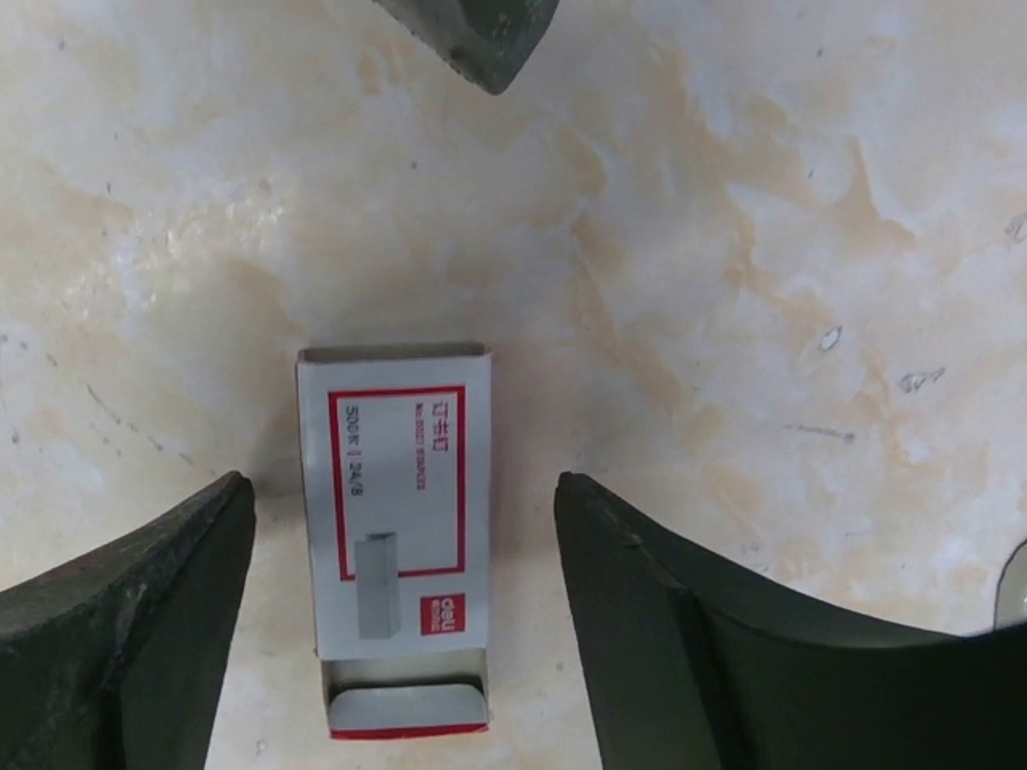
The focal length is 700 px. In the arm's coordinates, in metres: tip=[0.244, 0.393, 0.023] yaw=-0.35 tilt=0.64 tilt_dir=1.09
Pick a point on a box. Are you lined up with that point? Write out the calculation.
Box: at (395, 401)
Spot straight below the gripper: (408, 485)
Error right in the picture ≈ -0.003 m
Error up in the picture ≈ 0.020 m
Picture right, in the arm's axes = (cos(yaw), sin(yaw)) = (cos(-0.35), sin(-0.35)) = (0.939, -0.343)
Picture up, in the arm's axes = (-sin(yaw), cos(yaw)) = (0.343, 0.939)
Move = error right * picture right + error up * picture up = -0.003 * (0.939, -0.343) + 0.020 * (0.343, 0.939) = (0.004, 0.020) m
Target = tip + move = (0.244, 0.393) + (0.004, 0.020) = (0.248, 0.413) m
Length of the move = sqrt(0.004^2 + 0.020^2) = 0.02040 m
Lined up (within 0.02 m)? 0.02040 >= 0.02, so no
